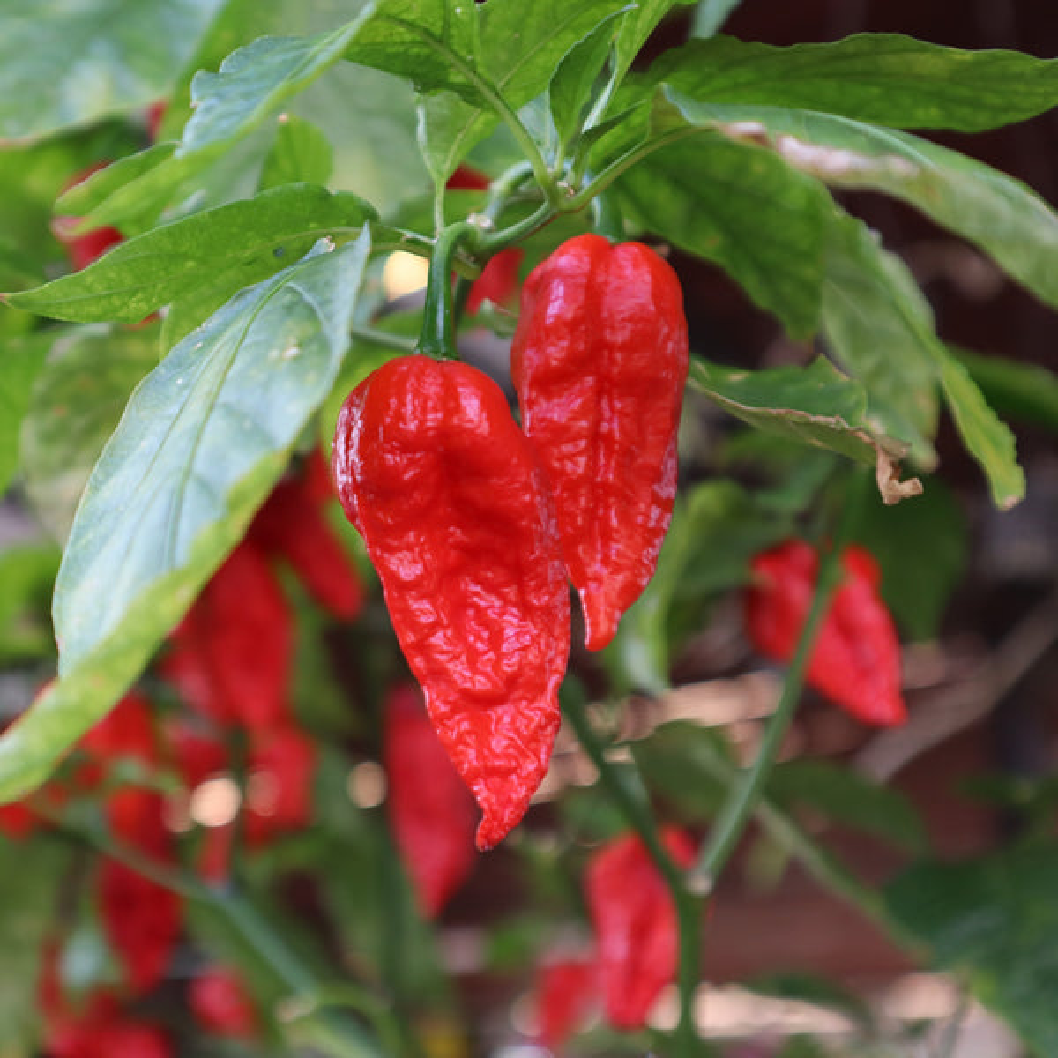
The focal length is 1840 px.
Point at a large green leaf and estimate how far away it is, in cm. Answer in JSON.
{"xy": [882, 335], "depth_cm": 31.4}
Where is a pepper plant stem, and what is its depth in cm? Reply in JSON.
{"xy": [787, 704], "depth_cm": 37.4}
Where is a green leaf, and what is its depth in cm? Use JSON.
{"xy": [201, 254], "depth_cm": 23.1}
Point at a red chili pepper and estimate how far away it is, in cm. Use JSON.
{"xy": [464, 568], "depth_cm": 24.1}
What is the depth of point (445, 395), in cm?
23.3
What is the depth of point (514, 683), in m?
0.237
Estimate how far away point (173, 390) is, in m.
0.218
